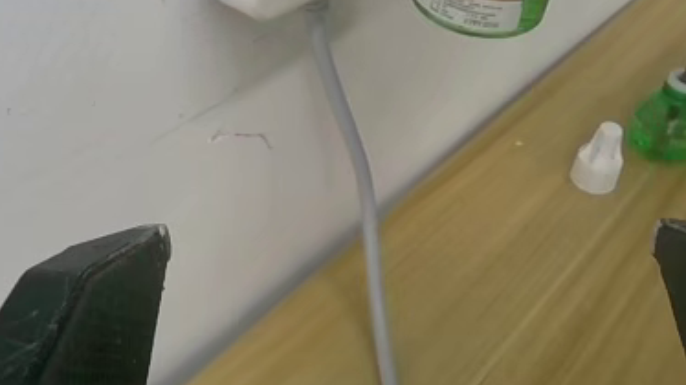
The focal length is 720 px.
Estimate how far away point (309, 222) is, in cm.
34.7
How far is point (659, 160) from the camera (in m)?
0.44
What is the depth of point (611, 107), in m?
0.47
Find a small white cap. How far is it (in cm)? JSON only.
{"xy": [598, 165], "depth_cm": 40.7}
